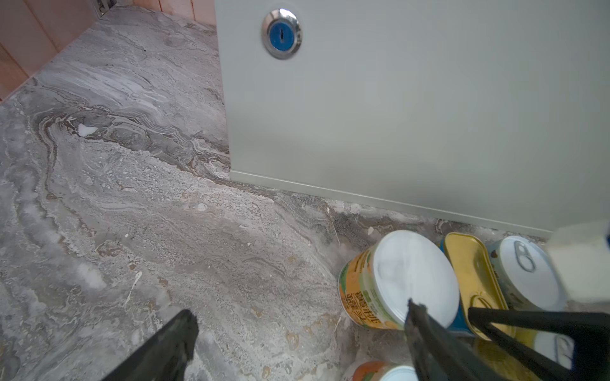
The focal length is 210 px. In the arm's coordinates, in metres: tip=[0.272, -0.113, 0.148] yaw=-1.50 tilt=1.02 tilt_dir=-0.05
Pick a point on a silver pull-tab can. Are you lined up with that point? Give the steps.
Silver pull-tab can: pixel (524, 270)
Spot straight below the gripper: (269, 329)
Gap right in the image ≈ 0.271 m
Gap up in the image ≈ 0.049 m
Image right, in the arm's axes = (cos(yaw), sin(yaw)) = (cos(-1.50), sin(-1.50)) = (0.071, -0.997)
Image up, in the arm's axes = (-sin(yaw), cos(yaw)) = (0.997, 0.071)
Move = gap right × image right + gap up × image up = 0.271 × (0.071, -0.997) + 0.049 × (0.997, 0.071) = (0.068, -0.267) m
New position = tip + move = (0.272, -0.113) + (0.068, -0.267) = (0.340, -0.380) m
Length of the move = √(0.068² + (-0.267)²) = 0.276 m
Lined up (within 0.02 m)? 0.276 ≥ 0.02, so no
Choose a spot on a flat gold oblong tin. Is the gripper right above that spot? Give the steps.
Flat gold oblong tin: pixel (469, 274)
Spot straight below the gripper: (269, 329)
Gap right in the image ≈ 0.210 m
Gap up in the image ≈ 0.046 m
Image right, in the arm's axes = (cos(yaw), sin(yaw)) = (cos(-1.50), sin(-1.50)) = (0.071, -0.997)
Image up, in the arm's axes = (-sin(yaw), cos(yaw)) = (0.997, 0.071)
Move = gap right × image right + gap up × image up = 0.210 × (0.071, -0.997) + 0.046 × (0.997, 0.071) = (0.061, -0.206) m
New position = tip + move = (0.272, -0.113) + (0.061, -0.206) = (0.333, -0.319) m
Length of the move = √(0.061² + (-0.206)²) = 0.215 m
Lined up (within 0.02 m)? 0.215 ≥ 0.02, so no
